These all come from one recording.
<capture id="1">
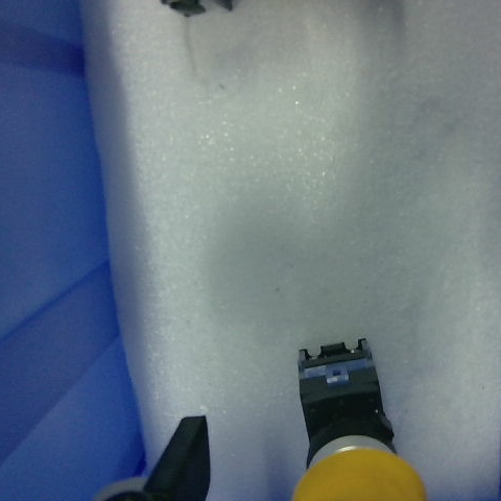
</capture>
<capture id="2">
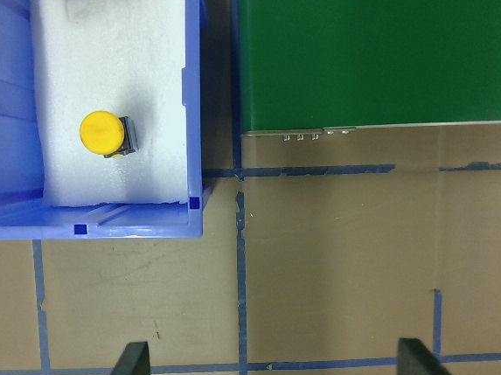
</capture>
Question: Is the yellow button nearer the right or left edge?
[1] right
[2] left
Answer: [2] left

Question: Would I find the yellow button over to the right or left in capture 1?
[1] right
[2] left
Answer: [1] right

